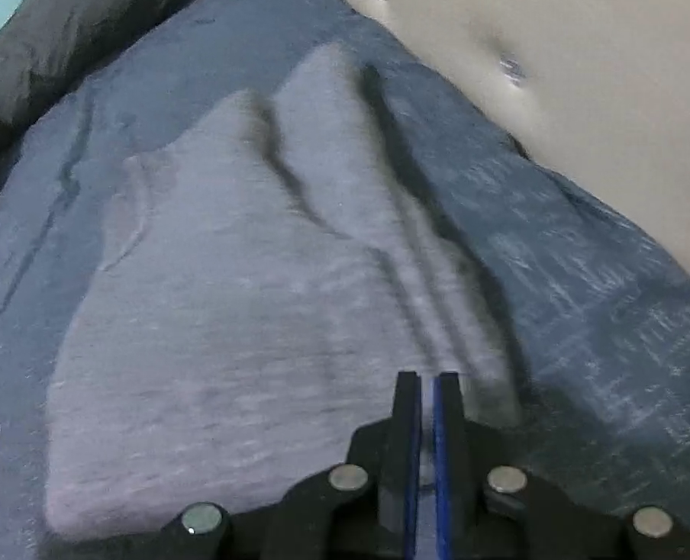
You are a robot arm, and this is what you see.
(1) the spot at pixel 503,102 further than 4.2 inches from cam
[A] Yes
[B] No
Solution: [A]
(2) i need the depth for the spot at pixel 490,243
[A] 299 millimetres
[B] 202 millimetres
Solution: [B]
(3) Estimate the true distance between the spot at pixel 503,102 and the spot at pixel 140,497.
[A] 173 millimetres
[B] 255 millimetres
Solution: [B]
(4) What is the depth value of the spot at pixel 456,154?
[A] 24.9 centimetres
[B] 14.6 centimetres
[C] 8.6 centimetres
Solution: [A]
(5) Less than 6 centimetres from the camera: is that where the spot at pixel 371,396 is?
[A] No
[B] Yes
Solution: [A]
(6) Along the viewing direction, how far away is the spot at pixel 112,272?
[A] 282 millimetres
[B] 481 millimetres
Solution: [A]
